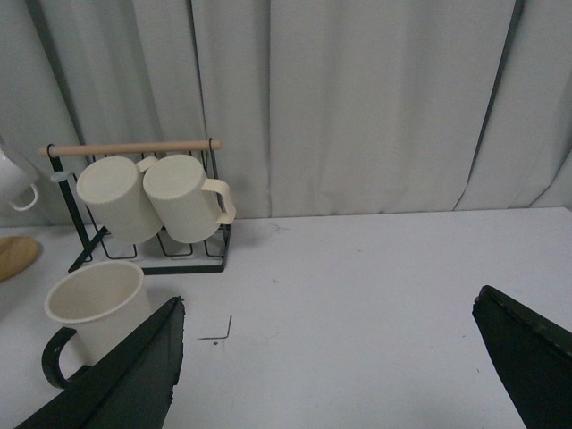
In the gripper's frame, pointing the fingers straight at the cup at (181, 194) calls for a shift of 5 in to the left and 4 in down.
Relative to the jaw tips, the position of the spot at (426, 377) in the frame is lower.
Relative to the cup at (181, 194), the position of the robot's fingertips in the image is lower.
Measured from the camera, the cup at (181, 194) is 16 in away.
